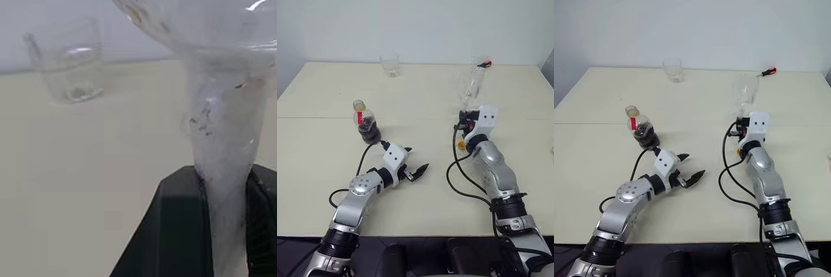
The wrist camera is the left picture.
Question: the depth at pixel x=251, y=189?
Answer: 8.0 centimeters

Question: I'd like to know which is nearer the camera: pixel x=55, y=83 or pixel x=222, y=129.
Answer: Pixel x=222, y=129

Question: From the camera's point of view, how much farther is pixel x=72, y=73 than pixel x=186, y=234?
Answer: 45.3 centimeters

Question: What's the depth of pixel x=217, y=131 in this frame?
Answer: 8.5 centimeters

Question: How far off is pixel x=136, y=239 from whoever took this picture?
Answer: 7.1 centimeters

